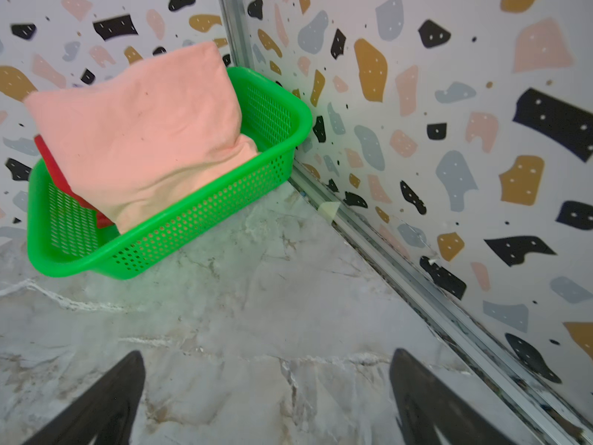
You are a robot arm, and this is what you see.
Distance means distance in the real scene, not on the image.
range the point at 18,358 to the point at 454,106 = 21.0 inches
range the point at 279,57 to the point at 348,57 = 6.0 inches
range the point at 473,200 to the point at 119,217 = 15.7 inches
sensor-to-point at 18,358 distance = 10.5 inches
